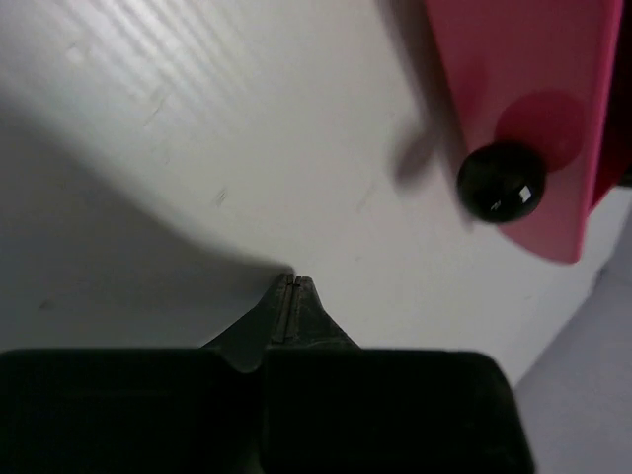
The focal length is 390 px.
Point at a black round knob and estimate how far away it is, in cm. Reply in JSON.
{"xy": [501, 180], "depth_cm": 13.6}
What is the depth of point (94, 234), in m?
0.100
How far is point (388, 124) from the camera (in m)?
0.147
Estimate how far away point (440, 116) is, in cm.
16.4
